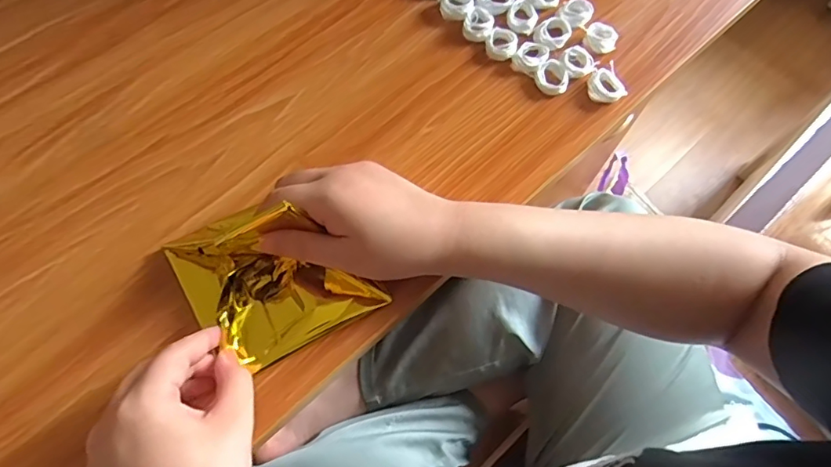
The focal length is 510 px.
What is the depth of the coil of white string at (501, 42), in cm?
45.6
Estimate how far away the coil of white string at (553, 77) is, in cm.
44.0
